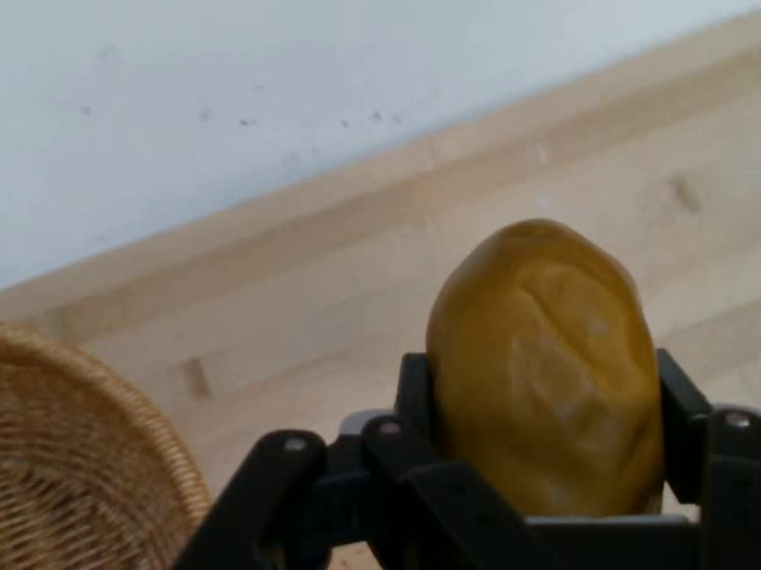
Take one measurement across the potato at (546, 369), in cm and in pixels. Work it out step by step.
Physical size ≈ 4.4 cm
Edges: (433, 379), (656, 360)
Size in pixels = √((656 − 433)² + (379 − 360)²) = 224 px
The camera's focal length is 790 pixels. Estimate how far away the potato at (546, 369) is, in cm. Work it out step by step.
Depth = focal length × physical size ÷ size in pixels = 790 × 4.4 ÷ 224 = 15.5 cm
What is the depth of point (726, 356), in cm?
36.5
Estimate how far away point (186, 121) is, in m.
0.449
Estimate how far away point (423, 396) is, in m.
0.158
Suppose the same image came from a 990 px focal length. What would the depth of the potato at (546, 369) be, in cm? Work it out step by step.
Depth = focal length × physical size ÷ size in pixels = 990 × 4.4 ÷ 224 = 19.4 cm
